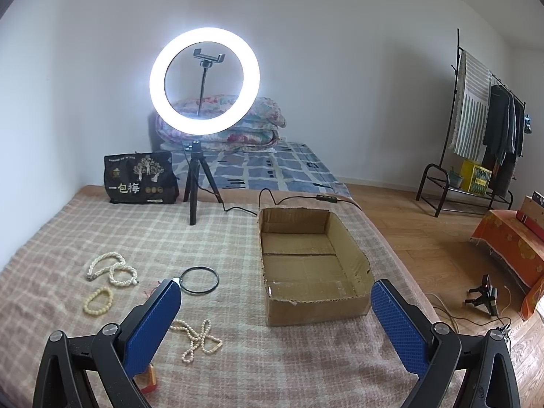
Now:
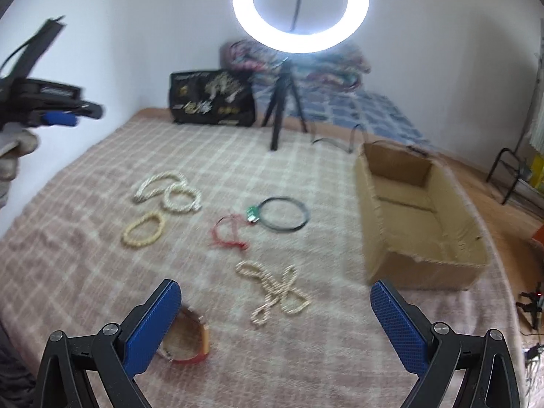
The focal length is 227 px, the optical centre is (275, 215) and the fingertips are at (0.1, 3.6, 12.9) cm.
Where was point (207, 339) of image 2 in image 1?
[154, 375]
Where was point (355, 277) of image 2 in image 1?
[258, 321]
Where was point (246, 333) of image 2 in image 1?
[179, 369]
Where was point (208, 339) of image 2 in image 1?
[155, 375]
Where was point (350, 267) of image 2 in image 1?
[253, 314]
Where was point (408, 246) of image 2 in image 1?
[303, 290]
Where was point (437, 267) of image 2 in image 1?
[316, 306]
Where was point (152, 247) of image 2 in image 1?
[107, 315]
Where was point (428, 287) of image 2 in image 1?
[323, 320]
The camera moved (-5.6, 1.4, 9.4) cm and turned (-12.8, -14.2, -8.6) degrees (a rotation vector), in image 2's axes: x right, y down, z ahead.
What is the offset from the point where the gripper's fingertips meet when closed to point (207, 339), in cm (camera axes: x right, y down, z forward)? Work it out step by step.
Match in image 1: (154, 375)
Lens distortion: too large to triangulate
Estimated depth ≈ 17.5 cm
Right of the camera ≈ -6.1 cm
Down from the camera ≈ 11.1 cm
Offset = (right, down, depth) − fingertips = (-6.1, 11.1, 17.5) − (0.1, 3.6, 12.9) = (-6.2, 7.5, 4.6) cm
Would closing now pinch that exact spot? no
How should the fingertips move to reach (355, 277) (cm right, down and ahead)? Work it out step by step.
Match in image 1: (258, 321)
Lens distortion: too large to triangulate
Estimated depth ≈ 24.2 cm
Right of the camera ≈ 9.1 cm
Down from the camera ≈ 7.1 cm
Offset = (right, down, depth) − fingertips = (9.1, 7.1, 24.2) − (0.1, 3.6, 12.9) = (9.0, 3.5, 11.3) cm
Would closing now pinch that exact spot? no
